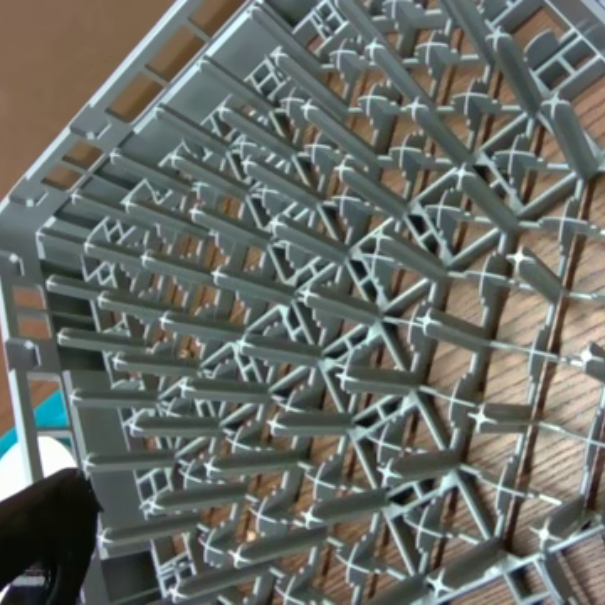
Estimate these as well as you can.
How far does the hand need to go straight ahead to be even with the grey rack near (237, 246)? No need to be exact. -> 351 millimetres
Gripper needs to go left or right to reach the grey rack? -> left
